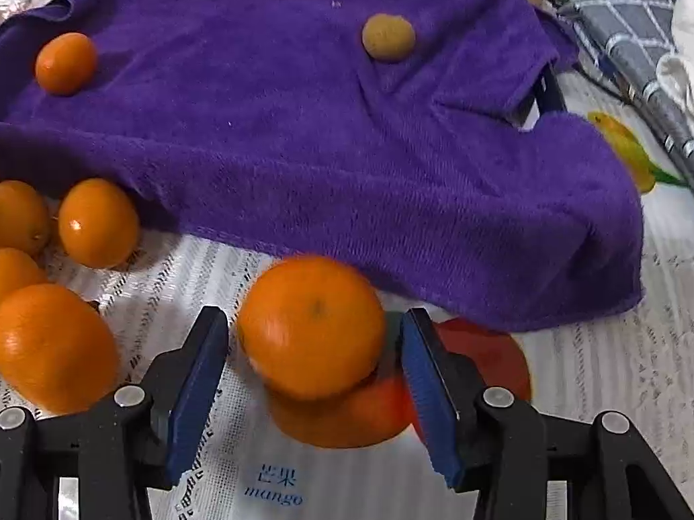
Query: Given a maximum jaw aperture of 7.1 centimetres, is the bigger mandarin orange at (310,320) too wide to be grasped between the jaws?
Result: No
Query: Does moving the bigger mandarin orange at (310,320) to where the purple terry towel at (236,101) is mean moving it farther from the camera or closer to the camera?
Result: Farther
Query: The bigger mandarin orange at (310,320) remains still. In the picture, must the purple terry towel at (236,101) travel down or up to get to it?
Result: Down
